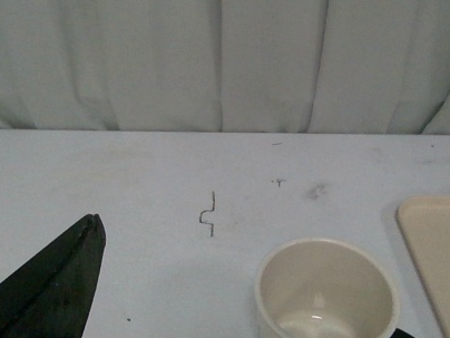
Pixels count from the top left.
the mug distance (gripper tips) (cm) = 29
